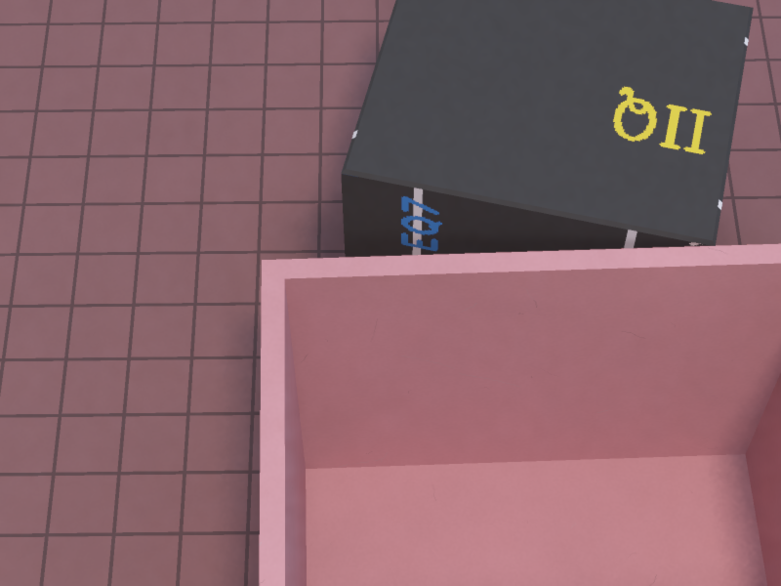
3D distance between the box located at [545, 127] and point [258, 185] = 5 inches
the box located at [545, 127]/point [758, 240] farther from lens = point [758, 240]
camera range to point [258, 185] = 17 inches
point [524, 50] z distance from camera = 14 inches
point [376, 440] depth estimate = 15 inches
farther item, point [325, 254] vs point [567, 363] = point [325, 254]
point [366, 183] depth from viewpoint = 13 inches
